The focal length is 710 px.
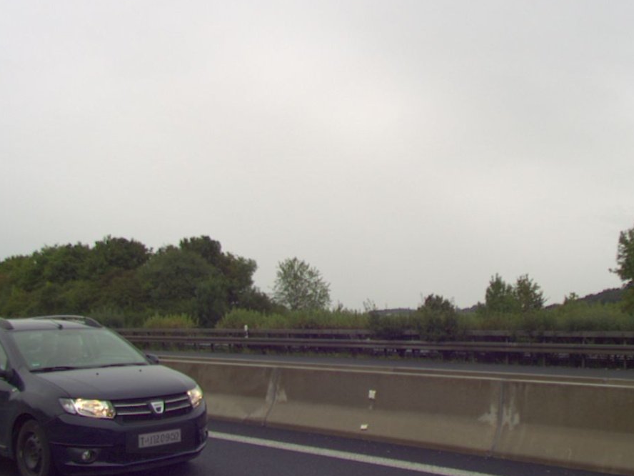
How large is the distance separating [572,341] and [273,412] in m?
17.9

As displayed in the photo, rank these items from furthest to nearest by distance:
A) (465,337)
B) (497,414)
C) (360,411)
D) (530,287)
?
(530,287), (465,337), (360,411), (497,414)

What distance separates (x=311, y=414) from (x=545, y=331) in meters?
16.4

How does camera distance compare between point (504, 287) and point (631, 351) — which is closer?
point (631, 351)

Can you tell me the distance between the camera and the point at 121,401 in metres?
7.47

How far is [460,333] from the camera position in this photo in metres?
25.6

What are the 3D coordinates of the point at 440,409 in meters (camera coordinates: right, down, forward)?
(1.43, 1.93, 8.04)

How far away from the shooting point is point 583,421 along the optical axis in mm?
6871

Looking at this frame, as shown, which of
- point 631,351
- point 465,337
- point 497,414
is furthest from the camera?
point 465,337

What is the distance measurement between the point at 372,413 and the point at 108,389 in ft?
10.4

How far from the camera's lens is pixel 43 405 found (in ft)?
22.4

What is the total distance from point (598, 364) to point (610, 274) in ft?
112

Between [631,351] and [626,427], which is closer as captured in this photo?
[626,427]

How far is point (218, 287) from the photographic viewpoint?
7813cm

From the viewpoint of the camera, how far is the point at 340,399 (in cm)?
907

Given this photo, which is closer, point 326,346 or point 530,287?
point 326,346

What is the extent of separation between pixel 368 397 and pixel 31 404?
392cm

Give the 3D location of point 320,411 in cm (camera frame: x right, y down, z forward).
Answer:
(5, 221, 918)

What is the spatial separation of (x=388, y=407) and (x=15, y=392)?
418 centimetres

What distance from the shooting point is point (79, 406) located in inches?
278

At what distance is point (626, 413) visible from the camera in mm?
6643

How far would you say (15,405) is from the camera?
691 centimetres

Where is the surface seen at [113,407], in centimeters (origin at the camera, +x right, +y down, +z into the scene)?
(-214, 174, 743)
